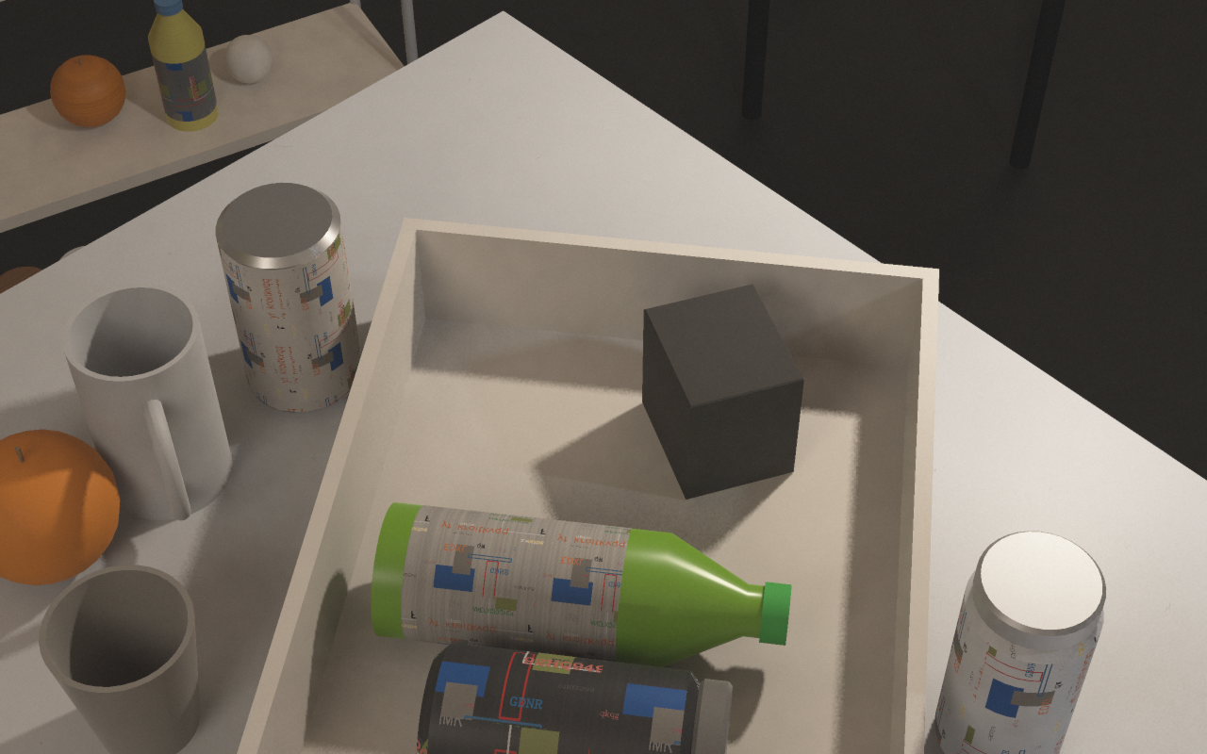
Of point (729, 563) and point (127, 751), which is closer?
point (127, 751)

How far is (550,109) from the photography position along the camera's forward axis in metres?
1.23

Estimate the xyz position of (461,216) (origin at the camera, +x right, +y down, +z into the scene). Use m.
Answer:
(-0.089, -0.100, 1.161)

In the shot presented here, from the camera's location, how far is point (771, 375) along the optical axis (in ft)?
3.16

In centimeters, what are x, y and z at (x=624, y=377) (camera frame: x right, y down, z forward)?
(1.2, 0.0, 106.6)

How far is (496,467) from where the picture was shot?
3.354 feet

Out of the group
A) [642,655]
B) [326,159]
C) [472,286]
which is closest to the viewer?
[642,655]

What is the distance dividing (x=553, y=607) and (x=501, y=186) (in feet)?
1.22

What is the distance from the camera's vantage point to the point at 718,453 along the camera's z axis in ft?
3.23

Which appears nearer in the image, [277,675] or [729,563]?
[277,675]

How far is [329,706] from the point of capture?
920 mm

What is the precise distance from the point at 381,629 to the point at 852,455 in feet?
0.93

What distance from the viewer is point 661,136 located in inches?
47.70

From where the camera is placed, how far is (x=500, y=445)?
1.03 metres

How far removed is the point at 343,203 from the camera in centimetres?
117.0

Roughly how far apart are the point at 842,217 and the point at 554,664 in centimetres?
171.6

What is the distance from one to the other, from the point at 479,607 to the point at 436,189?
366mm
